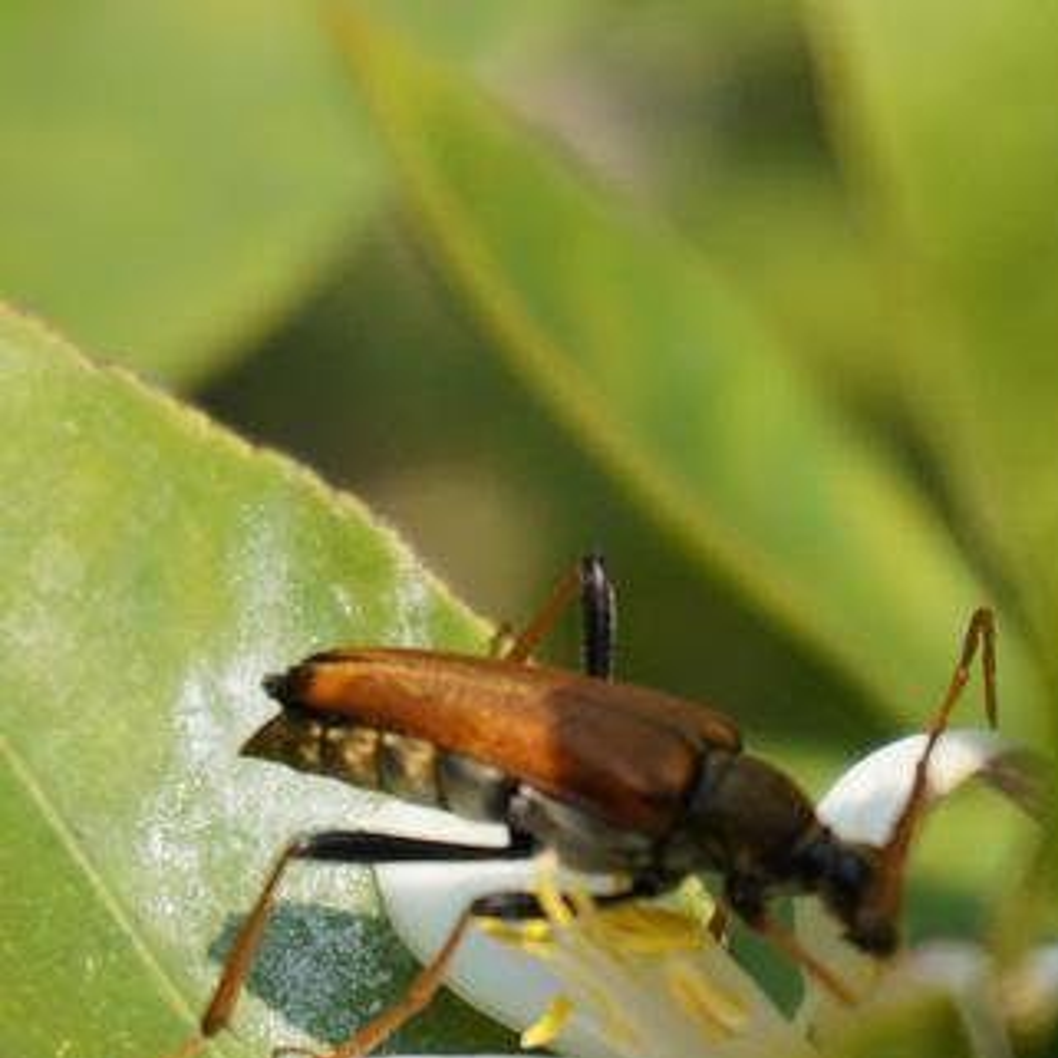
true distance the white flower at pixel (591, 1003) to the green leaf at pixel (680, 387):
3.7 cm.
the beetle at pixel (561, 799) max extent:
1.7 cm.
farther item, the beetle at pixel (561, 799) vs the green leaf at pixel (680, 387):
The green leaf.
